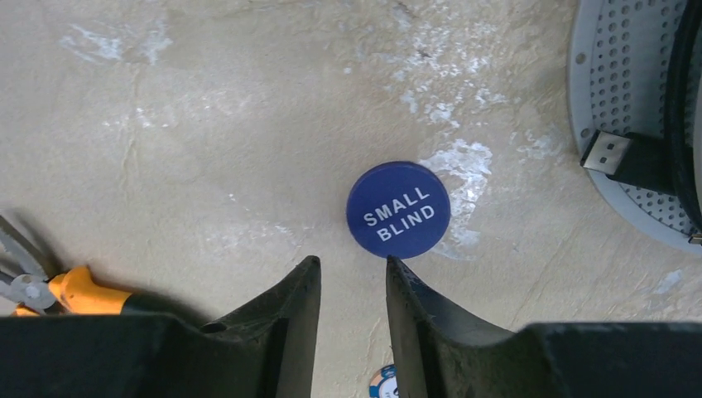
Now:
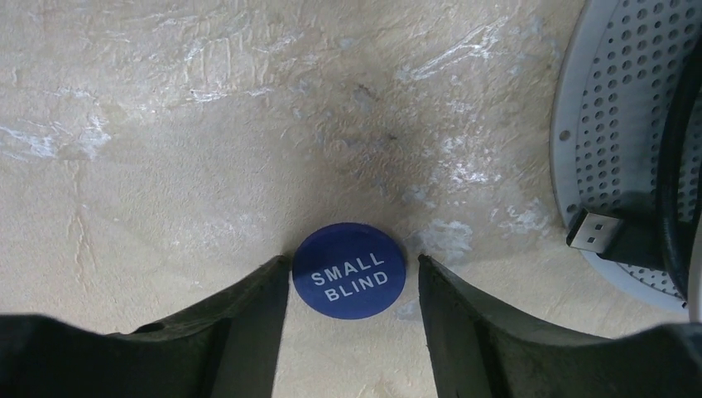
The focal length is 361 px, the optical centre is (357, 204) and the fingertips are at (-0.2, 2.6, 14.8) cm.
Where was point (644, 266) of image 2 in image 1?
[651, 189]
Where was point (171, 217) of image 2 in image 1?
[216, 125]
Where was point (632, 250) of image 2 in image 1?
[640, 170]
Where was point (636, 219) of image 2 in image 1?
[644, 140]
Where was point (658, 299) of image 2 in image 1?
[665, 235]
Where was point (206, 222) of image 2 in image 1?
[247, 132]
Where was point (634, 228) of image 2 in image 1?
[643, 148]
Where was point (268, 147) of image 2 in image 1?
[312, 58]
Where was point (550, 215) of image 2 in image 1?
[565, 141]
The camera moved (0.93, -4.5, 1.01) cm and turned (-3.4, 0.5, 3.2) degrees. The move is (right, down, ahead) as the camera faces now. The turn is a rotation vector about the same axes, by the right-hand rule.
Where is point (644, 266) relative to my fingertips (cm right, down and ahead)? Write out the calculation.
Match in image 1: (651, 189)
Lens distortion: small
With the camera's turn undone = (651, 189) rotated by (3.4, -0.5, -3.2) degrees = (646, 151)
Disparity in y = 151 − 266 = -115 px
Pixels from centre = 151 − 204 = -53 px
Depth = (focal length × move down − pixels from centre × move ahead) ÷ disparity = (361 × (-4.5) − (-53) × 1.01) ÷ (-115) = (-1624.5 − (-53.53)) ÷ (-115) = -1570.97 ÷ (-115) = 13.7 cm
Right of the camera ≈ 11.1 cm
Down from the camera ≈ 2.4 cm
Offset = (right, down, depth) − fingertips = (11.1, 2.4, 13.7) − (-0.2, 2.6, 14.8) = (11.3, -0.2, -1.1) cm
Between the fingers? no
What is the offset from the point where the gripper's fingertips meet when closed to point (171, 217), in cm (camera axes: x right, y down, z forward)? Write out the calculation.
Match in image 1: (216, 125)
Lens distortion: small
With the camera's turn undone = (216, 125) rotated by (3.4, -0.5, -3.2) degrees = (205, 110)
Disparity in y = 110 − 217 = -107 px
Pixels from centre = 110 − 204 = -94 px
Depth = (focal length × move down − pixels from centre × move ahead) ÷ disparity = (361 × (-4.5) − (-94) × 1.01) ÷ (-107) = (-1624.5 − (-94.94)) ÷ (-107) = -1529.56 ÷ (-107) = 14.3 cm
Right of the camera = (x − centre x) × depth ÷ focal length = (171 − 357) × 14.3 ÷ 361 = -7.4 cm
Down from the camera = (y − centre y) × depth ÷ focal length = (217 − 204) × 14.3 ÷ 361 = 0.5 cm
Offset = (right, down, depth) − fingertips = (-7.4, 0.5, 14.3) − (-0.2, 2.6, 14.8) = (-7.2, -2.1, -0.5) cm
Between the fingers? no
